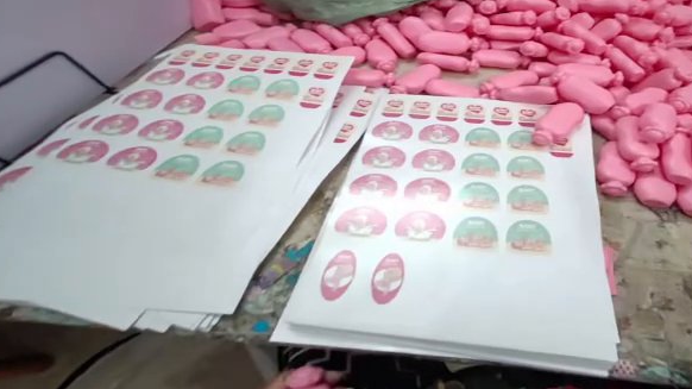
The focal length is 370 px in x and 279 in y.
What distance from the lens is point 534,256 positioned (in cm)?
31.9

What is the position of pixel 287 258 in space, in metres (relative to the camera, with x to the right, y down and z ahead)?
(-0.046, 0.072, 0.393)

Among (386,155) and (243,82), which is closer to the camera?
(386,155)

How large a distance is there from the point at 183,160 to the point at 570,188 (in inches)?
15.88

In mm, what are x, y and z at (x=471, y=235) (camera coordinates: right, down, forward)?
(112, 52, 342)

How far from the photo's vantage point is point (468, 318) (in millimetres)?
307

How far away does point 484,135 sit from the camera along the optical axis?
39.8 cm

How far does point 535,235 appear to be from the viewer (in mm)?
327

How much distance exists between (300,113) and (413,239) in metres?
0.23

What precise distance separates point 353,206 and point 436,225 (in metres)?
0.08

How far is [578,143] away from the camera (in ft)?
1.20

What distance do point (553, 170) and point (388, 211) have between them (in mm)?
180

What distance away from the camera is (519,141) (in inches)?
15.11

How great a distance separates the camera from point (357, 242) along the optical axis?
1.185 feet

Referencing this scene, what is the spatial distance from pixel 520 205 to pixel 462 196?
0.191ft

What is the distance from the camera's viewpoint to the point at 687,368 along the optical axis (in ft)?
0.88

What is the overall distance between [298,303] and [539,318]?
188mm

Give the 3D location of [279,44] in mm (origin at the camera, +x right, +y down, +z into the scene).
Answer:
(-100, -292, 563)

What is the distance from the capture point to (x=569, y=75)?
1.223ft

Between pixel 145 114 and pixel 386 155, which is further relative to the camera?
pixel 145 114
